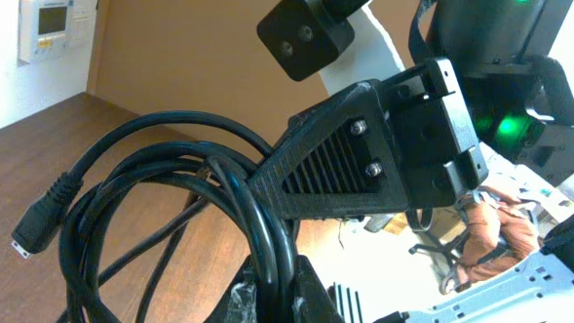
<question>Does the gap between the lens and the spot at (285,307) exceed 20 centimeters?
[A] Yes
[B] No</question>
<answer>[B] No</answer>
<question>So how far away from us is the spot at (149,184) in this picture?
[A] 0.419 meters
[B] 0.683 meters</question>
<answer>[B] 0.683 meters</answer>
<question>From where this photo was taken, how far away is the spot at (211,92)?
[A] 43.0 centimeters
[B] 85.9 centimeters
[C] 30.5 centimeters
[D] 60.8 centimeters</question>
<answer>[B] 85.9 centimeters</answer>
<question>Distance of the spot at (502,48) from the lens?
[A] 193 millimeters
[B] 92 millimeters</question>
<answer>[A] 193 millimeters</answer>
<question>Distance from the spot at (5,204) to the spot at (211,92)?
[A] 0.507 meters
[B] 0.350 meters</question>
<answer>[A] 0.507 meters</answer>
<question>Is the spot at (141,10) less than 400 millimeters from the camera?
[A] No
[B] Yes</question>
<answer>[A] No</answer>
